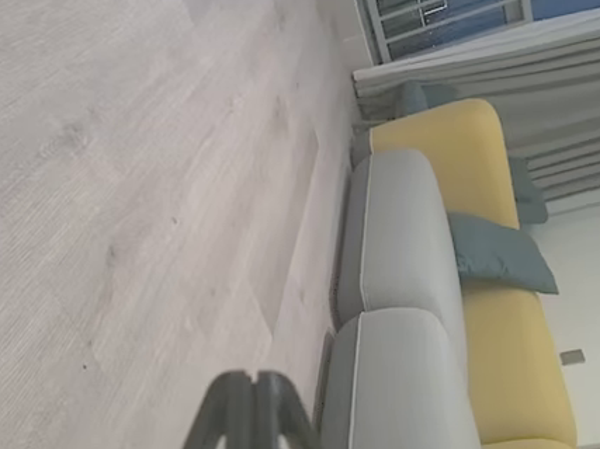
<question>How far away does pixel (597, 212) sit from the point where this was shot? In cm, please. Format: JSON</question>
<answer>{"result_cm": 415}</answer>
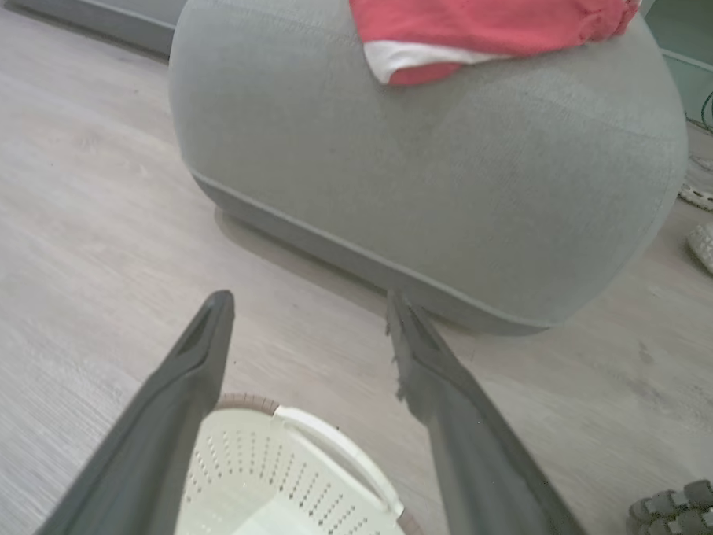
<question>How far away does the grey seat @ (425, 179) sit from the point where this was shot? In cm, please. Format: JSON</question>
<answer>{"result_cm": 40}</answer>
